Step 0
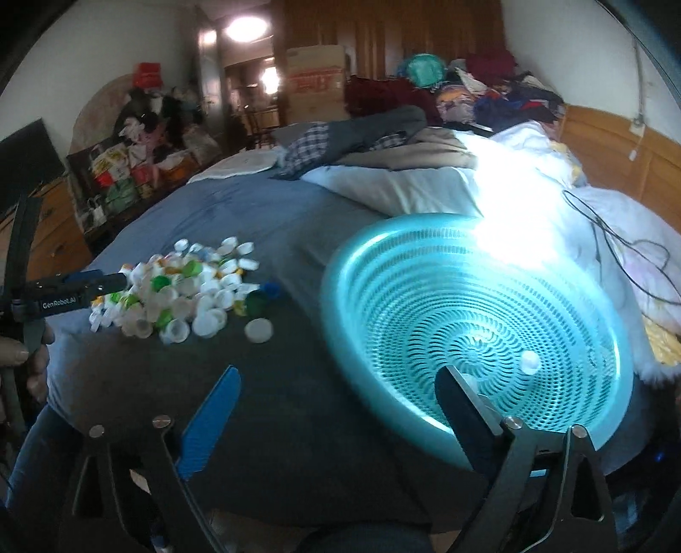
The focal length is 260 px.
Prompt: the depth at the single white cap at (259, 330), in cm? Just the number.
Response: 32.8

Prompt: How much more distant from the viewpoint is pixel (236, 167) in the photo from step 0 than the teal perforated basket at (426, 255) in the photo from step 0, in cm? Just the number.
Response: 66.3

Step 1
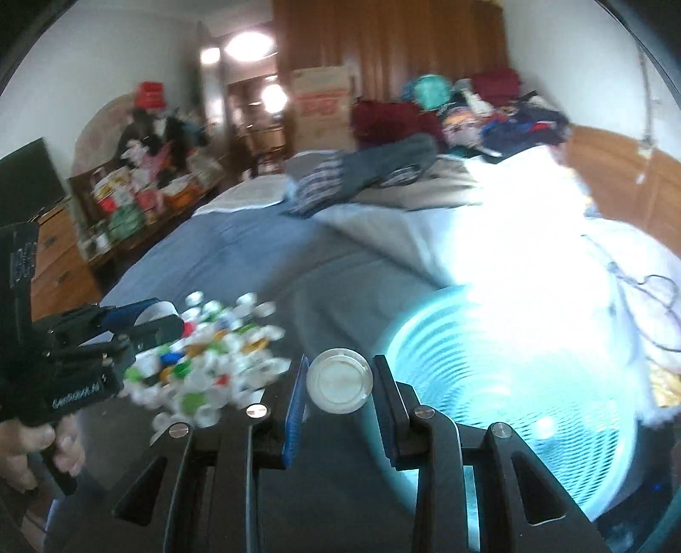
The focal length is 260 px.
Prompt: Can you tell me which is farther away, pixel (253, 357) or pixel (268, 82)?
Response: pixel (268, 82)

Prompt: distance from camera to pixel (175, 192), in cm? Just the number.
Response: 148.0

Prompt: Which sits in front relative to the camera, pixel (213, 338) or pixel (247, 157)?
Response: pixel (213, 338)

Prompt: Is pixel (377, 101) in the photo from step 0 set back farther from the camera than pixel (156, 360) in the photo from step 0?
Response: Yes

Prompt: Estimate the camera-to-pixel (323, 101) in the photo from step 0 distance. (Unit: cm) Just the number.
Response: 145.9

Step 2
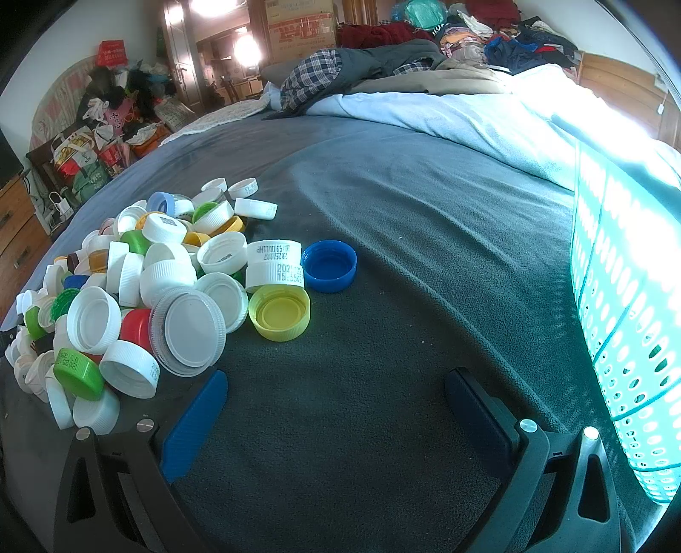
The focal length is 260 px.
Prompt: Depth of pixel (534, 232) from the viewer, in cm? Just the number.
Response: 17.9

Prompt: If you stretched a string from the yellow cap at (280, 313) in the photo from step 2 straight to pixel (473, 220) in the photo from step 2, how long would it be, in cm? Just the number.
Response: 16.9

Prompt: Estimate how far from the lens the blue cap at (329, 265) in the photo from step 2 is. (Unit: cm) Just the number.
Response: 14.8

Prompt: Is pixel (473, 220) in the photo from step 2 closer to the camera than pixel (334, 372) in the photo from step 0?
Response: Yes

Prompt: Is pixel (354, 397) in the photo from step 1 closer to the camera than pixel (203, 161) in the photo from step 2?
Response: Yes

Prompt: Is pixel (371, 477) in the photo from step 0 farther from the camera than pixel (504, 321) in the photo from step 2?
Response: Yes

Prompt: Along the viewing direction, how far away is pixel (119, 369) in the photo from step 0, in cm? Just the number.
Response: 26.8

